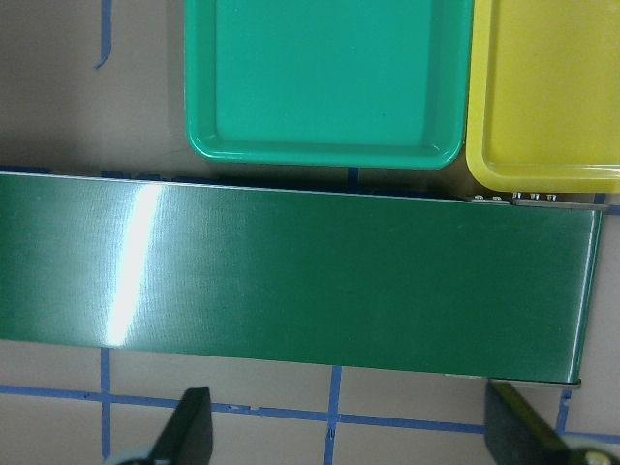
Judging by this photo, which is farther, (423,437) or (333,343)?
(423,437)

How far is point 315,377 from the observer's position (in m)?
0.470

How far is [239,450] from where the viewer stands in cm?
48.8

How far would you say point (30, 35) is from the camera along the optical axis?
0.430 metres

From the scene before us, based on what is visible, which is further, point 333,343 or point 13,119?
point 13,119

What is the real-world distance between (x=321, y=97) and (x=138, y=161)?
0.190 m

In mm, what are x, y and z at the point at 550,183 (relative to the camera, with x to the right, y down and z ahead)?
(212, -44, 401)

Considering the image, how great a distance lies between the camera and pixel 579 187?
40.1cm

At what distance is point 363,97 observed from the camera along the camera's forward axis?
421mm

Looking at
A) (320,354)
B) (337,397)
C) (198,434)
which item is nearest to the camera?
(198,434)

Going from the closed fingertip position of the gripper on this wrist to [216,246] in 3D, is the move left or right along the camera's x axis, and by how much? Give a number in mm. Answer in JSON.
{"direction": "left", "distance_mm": 93}

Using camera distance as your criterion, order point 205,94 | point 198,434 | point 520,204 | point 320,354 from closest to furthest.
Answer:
point 198,434 → point 520,204 → point 320,354 → point 205,94

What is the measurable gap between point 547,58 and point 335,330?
1.022 feet

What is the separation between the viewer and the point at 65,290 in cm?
39.5

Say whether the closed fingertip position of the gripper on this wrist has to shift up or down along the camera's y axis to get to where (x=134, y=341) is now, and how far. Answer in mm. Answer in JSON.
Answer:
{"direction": "down", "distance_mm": 39}

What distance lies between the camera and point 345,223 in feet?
1.229

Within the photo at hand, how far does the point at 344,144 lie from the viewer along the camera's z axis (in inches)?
16.85

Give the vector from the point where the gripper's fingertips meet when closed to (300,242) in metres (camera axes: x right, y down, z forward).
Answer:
(-0.021, -0.049, 0.219)

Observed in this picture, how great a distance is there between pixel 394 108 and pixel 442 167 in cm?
7.1

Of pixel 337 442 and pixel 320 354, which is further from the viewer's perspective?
pixel 337 442

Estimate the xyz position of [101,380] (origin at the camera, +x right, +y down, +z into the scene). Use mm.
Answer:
(-226, 158, 482)

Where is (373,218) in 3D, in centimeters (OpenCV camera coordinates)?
(5.1, -1.2, 37.3)

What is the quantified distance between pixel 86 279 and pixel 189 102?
0.182 m

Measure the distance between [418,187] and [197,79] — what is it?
230 mm

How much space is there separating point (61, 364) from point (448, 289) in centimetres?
40.8

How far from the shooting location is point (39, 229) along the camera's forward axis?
0.387 m

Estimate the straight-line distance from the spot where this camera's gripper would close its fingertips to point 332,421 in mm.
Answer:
347
